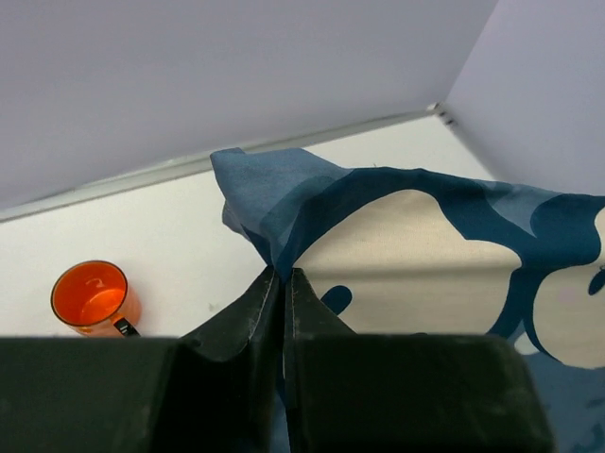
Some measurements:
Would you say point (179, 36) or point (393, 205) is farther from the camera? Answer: point (179, 36)
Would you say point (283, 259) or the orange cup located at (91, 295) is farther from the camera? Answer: orange cup located at (91, 295)
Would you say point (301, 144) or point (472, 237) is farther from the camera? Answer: point (301, 144)
